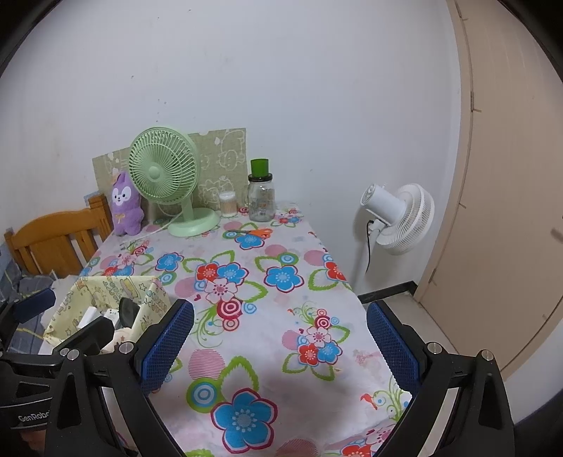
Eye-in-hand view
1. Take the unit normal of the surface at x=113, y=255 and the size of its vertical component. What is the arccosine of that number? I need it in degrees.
0
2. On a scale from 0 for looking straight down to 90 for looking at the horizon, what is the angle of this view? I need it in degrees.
62
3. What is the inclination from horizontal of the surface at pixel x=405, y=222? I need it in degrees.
62
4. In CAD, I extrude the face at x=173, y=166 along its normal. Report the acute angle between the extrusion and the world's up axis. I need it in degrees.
86
